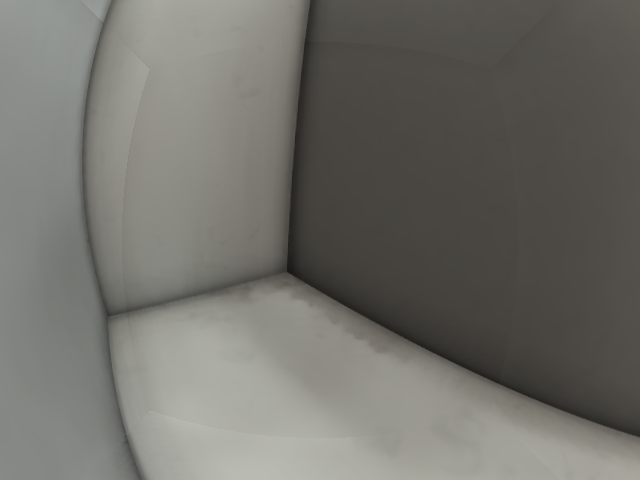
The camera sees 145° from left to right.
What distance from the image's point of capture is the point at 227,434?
4.09 inches

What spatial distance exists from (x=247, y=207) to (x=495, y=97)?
0.244 meters

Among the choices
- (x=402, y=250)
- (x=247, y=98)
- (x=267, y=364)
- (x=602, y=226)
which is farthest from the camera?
(x=247, y=98)

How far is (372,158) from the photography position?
204 millimetres

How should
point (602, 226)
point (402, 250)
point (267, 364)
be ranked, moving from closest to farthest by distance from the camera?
point (602, 226), point (267, 364), point (402, 250)

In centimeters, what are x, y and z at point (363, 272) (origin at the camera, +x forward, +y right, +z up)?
(23.0, 4.0, -3.0)

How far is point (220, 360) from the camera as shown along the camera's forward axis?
160 mm

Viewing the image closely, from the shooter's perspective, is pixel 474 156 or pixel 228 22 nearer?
pixel 474 156

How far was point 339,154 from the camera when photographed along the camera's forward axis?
0.229 meters

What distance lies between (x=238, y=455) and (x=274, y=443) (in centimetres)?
2.1

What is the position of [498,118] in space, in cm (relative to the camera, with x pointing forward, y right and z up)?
(12.4, 11.8, 8.0)

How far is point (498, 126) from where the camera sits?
0.125 m

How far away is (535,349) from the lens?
0.120m

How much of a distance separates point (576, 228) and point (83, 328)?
0.949ft

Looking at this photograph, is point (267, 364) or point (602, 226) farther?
point (267, 364)

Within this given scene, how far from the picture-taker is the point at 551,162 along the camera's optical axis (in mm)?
104

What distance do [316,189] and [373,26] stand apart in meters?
0.178

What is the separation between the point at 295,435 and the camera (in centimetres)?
11.1

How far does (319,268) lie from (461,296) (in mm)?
153

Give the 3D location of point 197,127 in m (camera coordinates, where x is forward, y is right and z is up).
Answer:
(0.194, -0.111, 0.102)

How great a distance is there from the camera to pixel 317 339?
19.9 centimetres

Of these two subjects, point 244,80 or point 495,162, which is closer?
point 495,162

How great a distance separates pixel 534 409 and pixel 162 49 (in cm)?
41.5
